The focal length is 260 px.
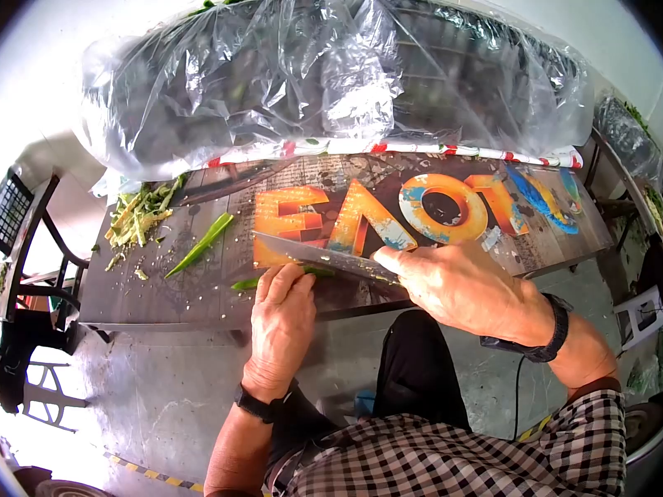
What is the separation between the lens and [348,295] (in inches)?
12.06

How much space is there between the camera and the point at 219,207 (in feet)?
1.261

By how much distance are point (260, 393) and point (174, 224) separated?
0.306 metres

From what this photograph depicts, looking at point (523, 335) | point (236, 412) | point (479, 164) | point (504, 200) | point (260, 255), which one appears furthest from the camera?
point (479, 164)

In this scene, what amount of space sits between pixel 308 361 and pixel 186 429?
0.685 meters

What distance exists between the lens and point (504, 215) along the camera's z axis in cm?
36.1

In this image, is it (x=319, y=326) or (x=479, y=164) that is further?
(x=319, y=326)

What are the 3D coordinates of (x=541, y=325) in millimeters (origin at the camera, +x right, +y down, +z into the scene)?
(174, 62, 149)

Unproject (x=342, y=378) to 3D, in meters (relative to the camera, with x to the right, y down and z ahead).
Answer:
(0.043, 0.510, 0.906)

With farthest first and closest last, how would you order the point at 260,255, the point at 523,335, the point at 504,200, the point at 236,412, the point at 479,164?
the point at 479,164 → the point at 504,200 → the point at 260,255 → the point at 236,412 → the point at 523,335

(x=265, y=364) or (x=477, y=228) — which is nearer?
(x=265, y=364)

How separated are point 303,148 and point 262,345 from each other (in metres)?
0.316

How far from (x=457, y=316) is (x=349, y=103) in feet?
1.104

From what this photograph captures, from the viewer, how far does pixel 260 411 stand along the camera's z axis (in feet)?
0.772

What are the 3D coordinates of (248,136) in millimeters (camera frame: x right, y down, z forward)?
(-137, -187, 376)

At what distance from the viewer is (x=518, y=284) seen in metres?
0.173

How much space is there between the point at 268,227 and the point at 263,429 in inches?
10.68

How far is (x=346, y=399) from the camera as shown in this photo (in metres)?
0.857

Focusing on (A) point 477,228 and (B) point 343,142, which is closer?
(A) point 477,228

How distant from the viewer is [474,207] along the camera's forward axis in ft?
1.215

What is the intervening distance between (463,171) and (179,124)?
1.837ft

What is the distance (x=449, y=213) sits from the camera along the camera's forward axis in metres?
0.362

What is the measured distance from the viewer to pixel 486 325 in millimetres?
167
